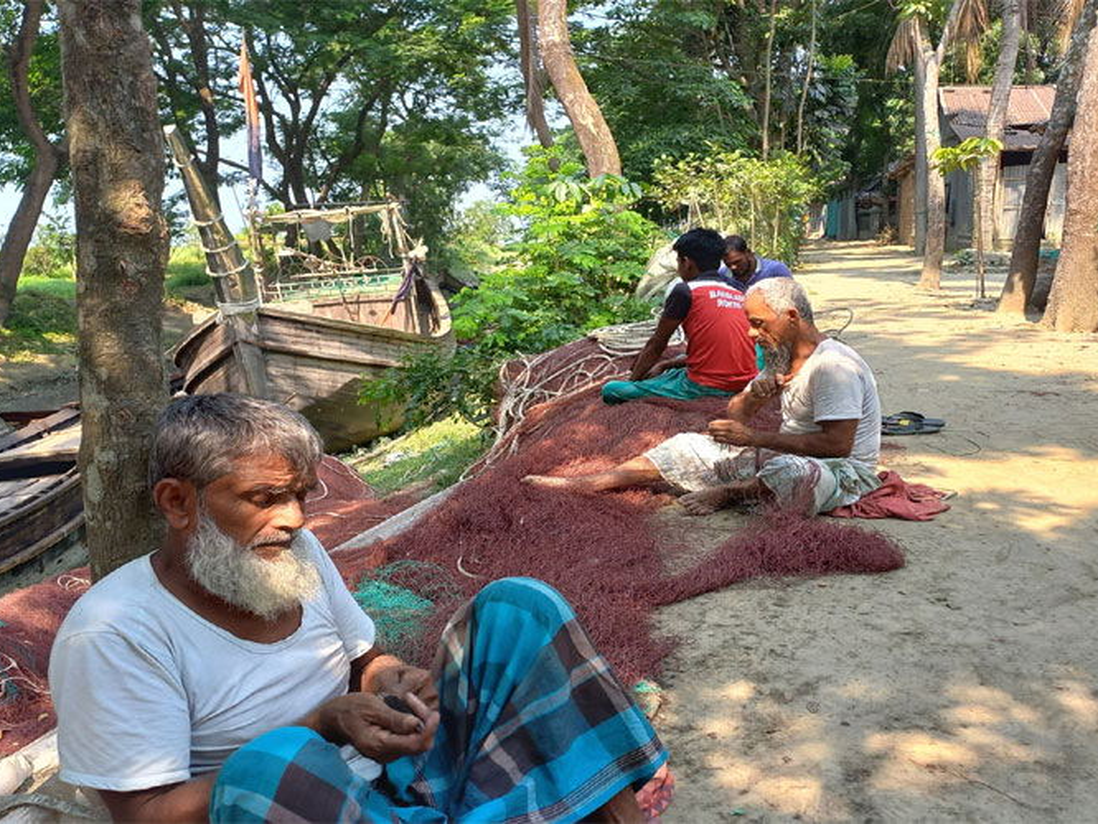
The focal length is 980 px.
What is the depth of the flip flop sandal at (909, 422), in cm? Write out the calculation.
Edges: (881, 423), (945, 423)
Physical size: about 39.7 cm
Size in pixels = 945 - 881 = 64 px
Distance from the camera = focal length * physical size / size in pixels = 980 * 39.7 / 64 = 607.9 cm
